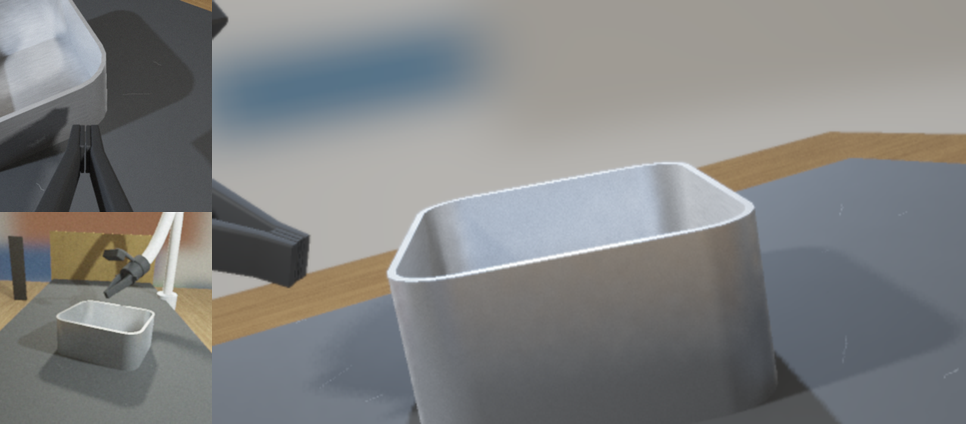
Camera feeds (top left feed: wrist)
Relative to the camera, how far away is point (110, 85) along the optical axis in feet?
0.794

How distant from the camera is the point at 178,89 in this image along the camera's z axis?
237 millimetres

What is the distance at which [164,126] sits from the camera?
214 millimetres

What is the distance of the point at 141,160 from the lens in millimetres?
196

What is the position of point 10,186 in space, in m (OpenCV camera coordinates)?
(-0.104, 0.088, 0.183)

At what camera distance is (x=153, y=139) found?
0.207 metres

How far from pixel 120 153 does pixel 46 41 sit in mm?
212

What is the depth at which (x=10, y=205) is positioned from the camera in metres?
0.174

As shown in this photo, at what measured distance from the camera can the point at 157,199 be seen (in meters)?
0.179

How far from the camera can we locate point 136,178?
0.188 metres

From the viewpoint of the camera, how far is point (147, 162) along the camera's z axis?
19.6cm

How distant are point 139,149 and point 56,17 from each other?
215 millimetres

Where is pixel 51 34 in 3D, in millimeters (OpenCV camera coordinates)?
(-89, -115, 278)

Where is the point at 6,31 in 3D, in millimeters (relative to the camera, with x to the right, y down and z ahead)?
(-143, -108, 238)
